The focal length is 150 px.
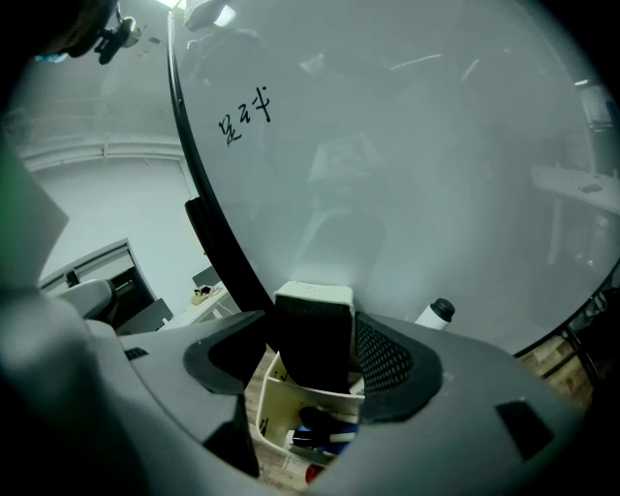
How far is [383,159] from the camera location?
0.215 ft

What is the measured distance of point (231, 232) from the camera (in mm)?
121

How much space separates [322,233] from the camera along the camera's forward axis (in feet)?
0.305

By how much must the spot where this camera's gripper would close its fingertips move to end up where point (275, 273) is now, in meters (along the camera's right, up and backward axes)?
(-0.022, 0.028, -0.014)

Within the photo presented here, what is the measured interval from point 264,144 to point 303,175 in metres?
0.035

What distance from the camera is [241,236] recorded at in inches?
4.62

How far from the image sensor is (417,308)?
0.106 m

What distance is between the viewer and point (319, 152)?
2.94 inches

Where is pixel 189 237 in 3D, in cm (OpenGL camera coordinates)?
(-172.0, 8.8, -174.3)

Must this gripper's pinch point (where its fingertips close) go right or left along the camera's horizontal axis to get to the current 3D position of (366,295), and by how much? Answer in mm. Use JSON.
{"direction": "right", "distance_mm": 53}

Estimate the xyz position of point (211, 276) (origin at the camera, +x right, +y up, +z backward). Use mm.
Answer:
(-1374, -457, -1800)

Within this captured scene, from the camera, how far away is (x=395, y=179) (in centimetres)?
6.7

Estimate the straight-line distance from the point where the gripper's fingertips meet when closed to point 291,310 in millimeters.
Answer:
24

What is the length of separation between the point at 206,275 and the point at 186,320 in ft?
2.655

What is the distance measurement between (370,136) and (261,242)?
0.336ft

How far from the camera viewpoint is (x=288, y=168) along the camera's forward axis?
8.4cm

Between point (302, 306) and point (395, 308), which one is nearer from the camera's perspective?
point (302, 306)

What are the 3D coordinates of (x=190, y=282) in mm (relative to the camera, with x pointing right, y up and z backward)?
(-1580, -509, -1587)

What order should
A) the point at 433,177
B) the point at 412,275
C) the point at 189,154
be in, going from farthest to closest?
the point at 189,154 > the point at 412,275 > the point at 433,177

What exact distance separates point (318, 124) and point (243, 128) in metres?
0.054

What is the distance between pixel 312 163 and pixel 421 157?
6.0 centimetres

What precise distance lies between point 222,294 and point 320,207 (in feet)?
5.523

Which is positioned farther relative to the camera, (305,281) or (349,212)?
(305,281)

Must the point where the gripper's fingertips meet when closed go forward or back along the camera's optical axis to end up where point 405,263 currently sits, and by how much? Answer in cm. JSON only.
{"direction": "back", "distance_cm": 2.5}

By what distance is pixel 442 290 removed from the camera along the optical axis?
0.312 ft

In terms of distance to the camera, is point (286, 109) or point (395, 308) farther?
point (395, 308)

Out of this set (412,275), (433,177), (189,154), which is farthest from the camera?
(189,154)
